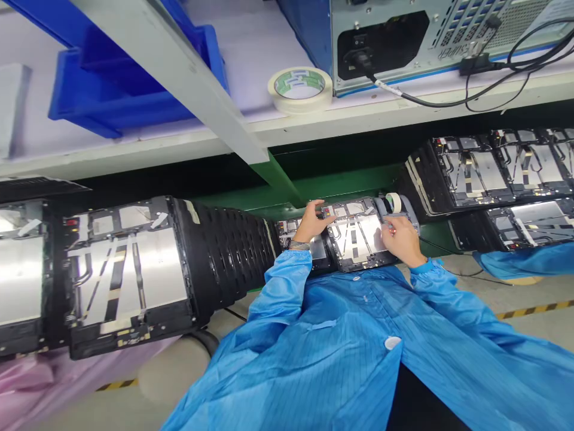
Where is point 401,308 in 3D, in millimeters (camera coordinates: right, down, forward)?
(168, 185, 245)

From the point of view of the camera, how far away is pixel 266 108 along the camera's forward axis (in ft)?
1.094

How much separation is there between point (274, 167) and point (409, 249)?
362mm

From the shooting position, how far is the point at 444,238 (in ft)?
1.910

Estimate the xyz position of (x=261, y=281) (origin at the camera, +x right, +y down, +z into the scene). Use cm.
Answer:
(-5.4, 19.8, 45.2)

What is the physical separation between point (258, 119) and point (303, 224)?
0.290 m

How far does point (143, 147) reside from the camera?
371 mm

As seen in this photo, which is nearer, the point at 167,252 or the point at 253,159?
the point at 167,252

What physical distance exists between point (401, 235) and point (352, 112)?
325mm

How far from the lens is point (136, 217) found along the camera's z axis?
33.9 cm

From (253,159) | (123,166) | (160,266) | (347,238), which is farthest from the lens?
(347,238)

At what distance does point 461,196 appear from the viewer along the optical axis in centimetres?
35.0

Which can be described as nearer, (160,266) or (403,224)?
(160,266)

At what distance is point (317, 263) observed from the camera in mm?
618

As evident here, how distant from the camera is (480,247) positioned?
453 millimetres

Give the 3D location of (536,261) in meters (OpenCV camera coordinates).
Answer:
(1.039, 0.257, 0.559)

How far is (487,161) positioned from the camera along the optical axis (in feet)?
1.168

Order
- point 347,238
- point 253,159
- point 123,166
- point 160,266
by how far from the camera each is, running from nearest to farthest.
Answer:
point 160,266
point 253,159
point 123,166
point 347,238

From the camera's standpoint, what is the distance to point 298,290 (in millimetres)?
396

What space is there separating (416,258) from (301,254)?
0.820 ft

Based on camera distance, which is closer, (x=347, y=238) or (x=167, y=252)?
(x=167, y=252)

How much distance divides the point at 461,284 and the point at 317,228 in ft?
4.805

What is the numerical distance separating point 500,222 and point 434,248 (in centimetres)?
24.7
